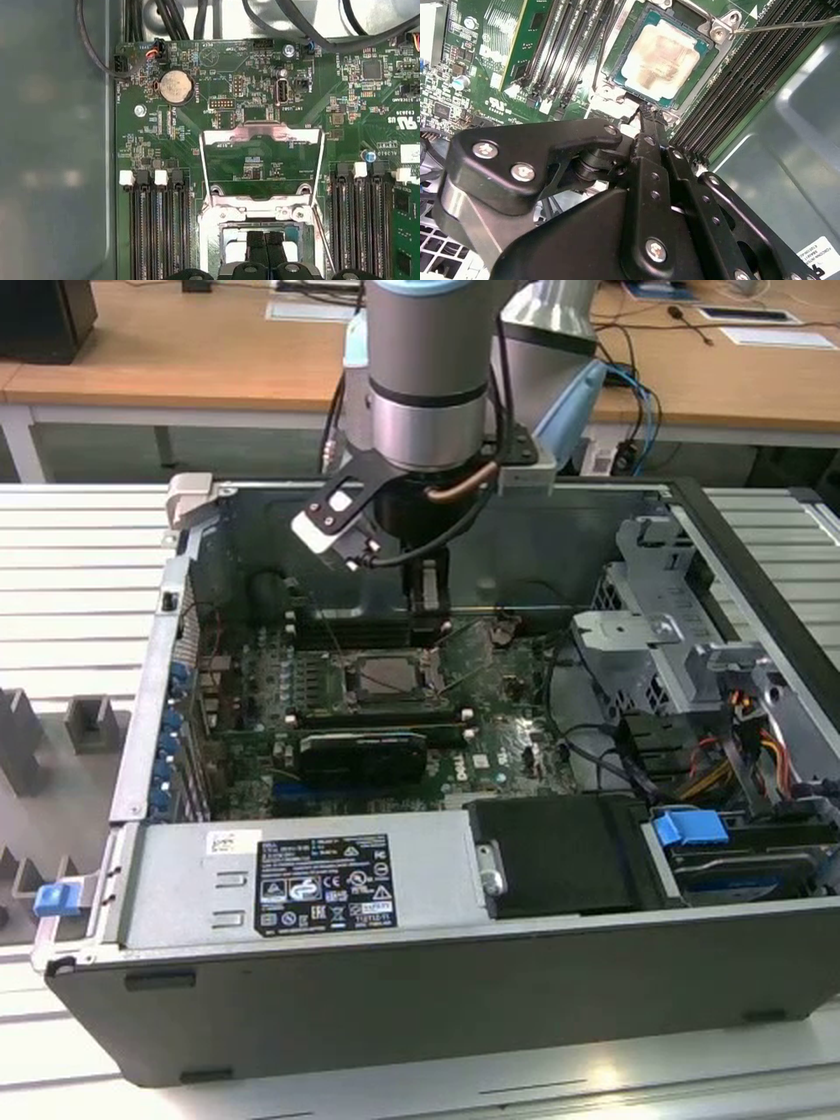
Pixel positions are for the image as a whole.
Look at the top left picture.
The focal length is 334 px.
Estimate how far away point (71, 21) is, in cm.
16.6
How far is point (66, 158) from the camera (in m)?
0.16
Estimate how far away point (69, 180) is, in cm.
16.2
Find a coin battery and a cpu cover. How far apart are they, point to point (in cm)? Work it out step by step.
Coin battery: at (177, 87), depth ~ 20.4 cm
Cpu cover: at (241, 134), depth ~ 20.2 cm
Difference in the image plane ~ 4.8 cm
Depth difference = 20.4 - 20.2 = 0.2 cm
Distance = sqrt(difference in the image plane**2 + depth difference**2) = sqrt(4.8**2 + 0.2**2) = 4.8 cm
